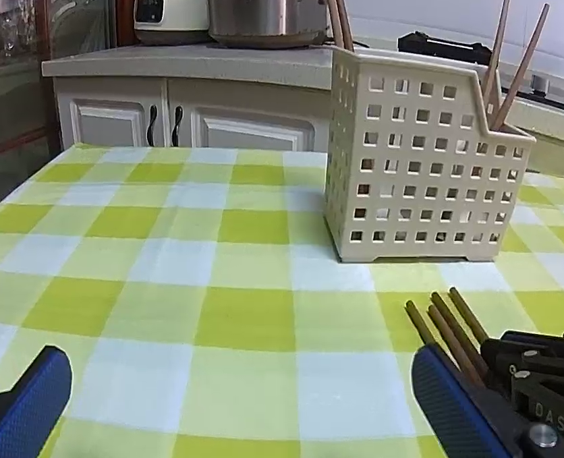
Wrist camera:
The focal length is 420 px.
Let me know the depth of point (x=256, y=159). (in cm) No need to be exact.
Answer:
49 cm.
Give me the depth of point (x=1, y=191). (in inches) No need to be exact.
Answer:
40 in.
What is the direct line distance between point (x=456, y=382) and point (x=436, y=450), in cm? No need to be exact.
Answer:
10 cm.
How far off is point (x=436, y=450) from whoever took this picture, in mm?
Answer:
166 mm.
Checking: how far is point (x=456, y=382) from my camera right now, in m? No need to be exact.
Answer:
0.09 m.
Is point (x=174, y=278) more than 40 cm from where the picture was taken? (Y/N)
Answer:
N.
